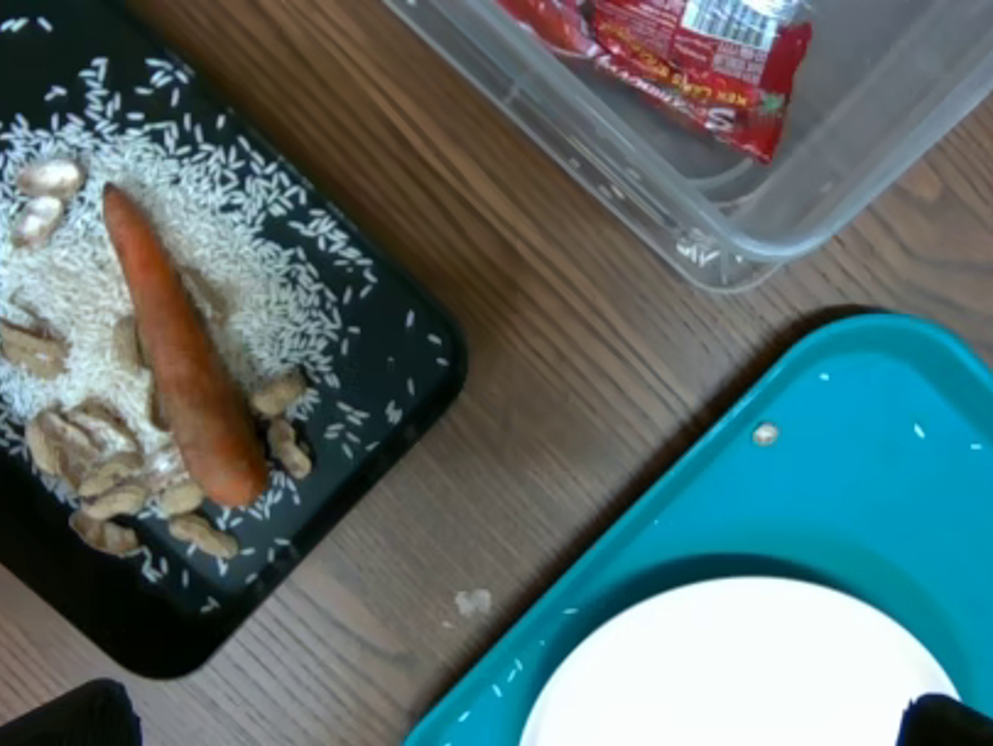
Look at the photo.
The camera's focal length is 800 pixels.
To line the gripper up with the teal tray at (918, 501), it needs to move 16 centimeters right.
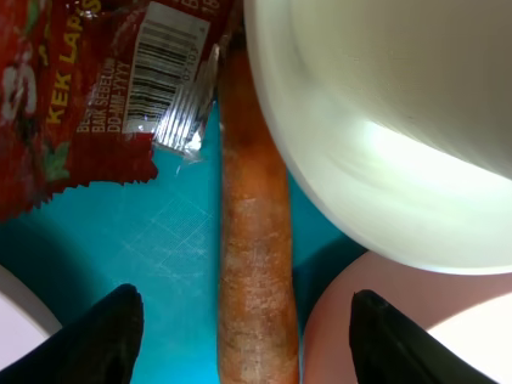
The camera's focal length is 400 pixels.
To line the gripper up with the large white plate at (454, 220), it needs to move 5 centimeters right.
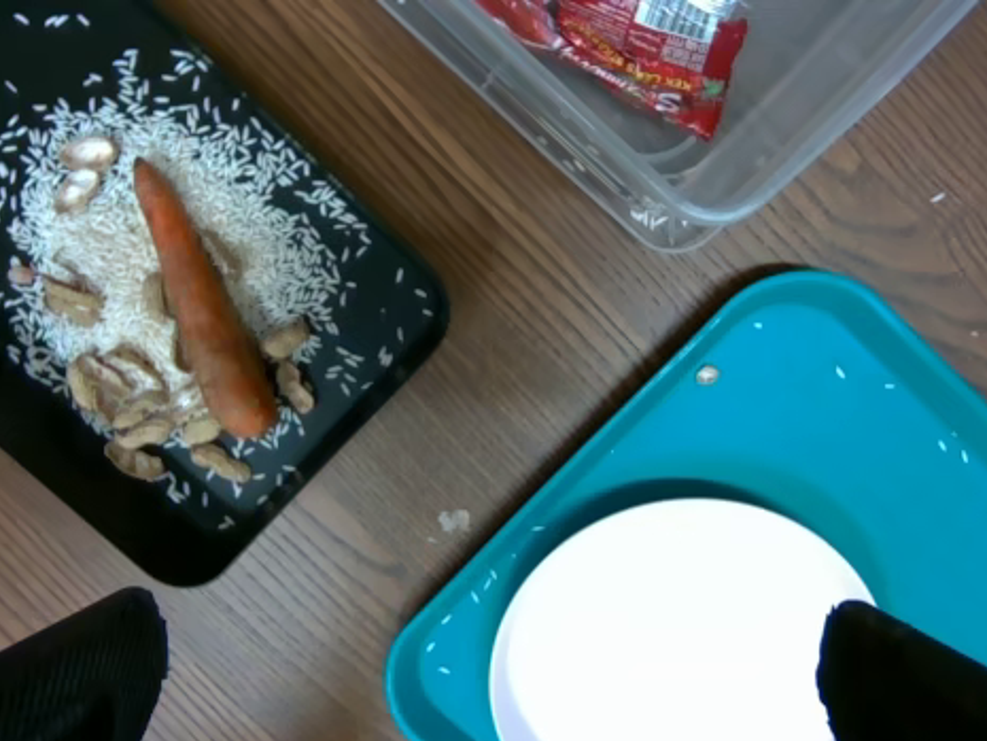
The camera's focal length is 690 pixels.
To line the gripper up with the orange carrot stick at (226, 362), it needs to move 12 centimeters left.
